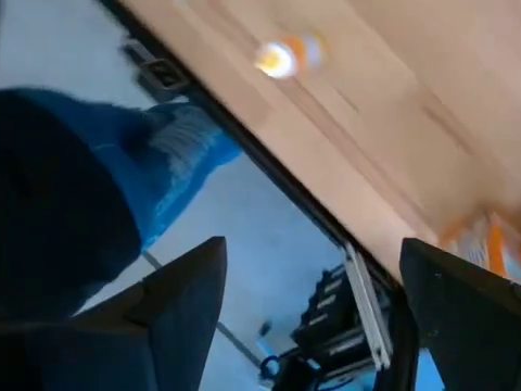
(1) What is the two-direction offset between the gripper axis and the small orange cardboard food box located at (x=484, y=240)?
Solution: right 182mm; down 105mm
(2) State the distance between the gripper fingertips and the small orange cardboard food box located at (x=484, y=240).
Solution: 292mm
